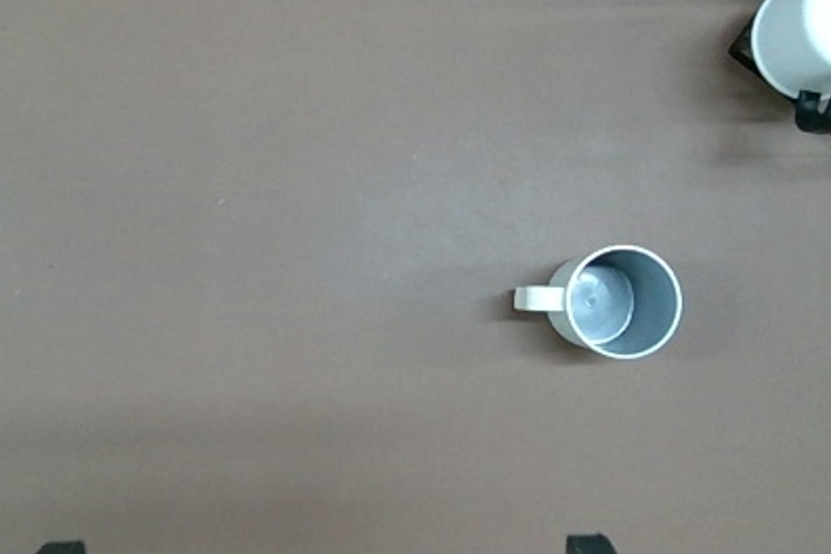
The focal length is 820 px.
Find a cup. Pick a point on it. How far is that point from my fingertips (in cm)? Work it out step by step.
Where the fingertips would meet: pixel (331, 550), depth ≈ 16.4 cm
Cup: pixel (611, 303), depth ≈ 66.7 cm
Forward = object depth − fingertip depth = 66.7 − 16.4 = 50.3 cm
Right of the fingertips ≈ 19.7 cm
Down from the fingertips ≈ -2.0 cm
Straight-line distance = √(forward² + right² + down²) = √(50.3² + 19.7² + (-2.0)²) = 54.1 cm
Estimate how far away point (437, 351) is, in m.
0.67
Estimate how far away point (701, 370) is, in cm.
67.0
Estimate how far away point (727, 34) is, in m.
0.68
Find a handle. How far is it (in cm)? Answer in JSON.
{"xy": [815, 120], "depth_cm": 57.1}
